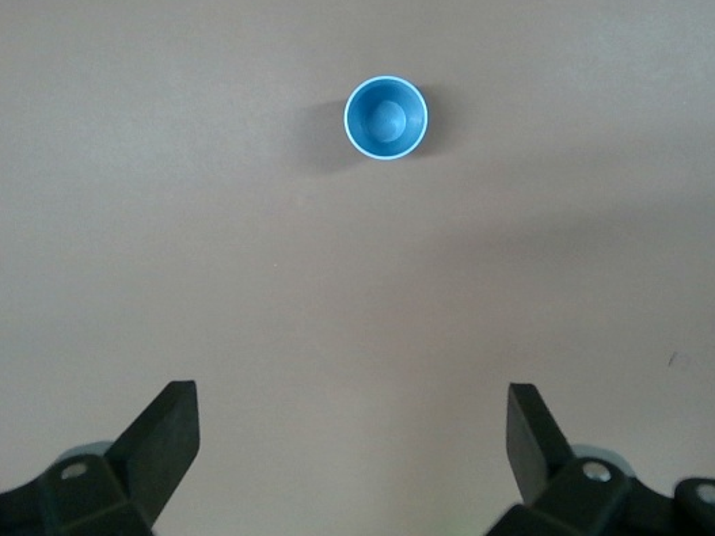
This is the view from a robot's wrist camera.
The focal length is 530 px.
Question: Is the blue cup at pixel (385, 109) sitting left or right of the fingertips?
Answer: right

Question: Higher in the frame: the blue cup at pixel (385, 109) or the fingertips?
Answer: the blue cup at pixel (385, 109)

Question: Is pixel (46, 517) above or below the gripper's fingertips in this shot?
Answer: below

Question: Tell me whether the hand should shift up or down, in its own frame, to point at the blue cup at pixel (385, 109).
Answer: up

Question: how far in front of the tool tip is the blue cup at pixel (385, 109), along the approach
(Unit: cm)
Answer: 42.3

